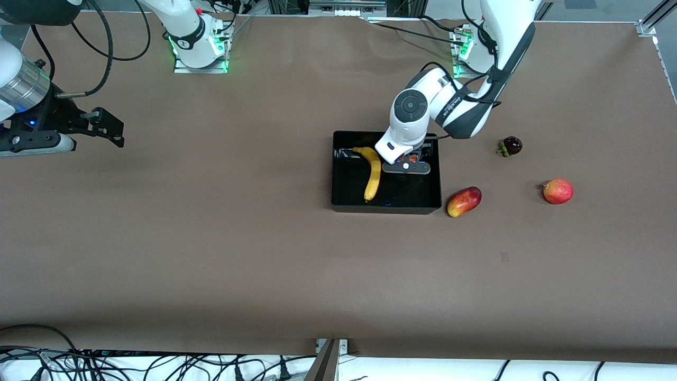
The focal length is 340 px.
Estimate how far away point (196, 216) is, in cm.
108.4
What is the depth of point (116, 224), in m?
1.074
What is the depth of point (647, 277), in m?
1.028
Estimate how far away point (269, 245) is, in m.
1.057
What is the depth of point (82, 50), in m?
1.288
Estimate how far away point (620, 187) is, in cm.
112.1
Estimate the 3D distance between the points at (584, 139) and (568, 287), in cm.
50.7
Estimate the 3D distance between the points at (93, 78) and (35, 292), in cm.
74.6
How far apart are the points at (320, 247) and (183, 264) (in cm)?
41.4
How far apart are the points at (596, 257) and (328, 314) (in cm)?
82.8
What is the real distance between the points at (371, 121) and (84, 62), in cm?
107.3
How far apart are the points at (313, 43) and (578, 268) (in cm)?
115.7
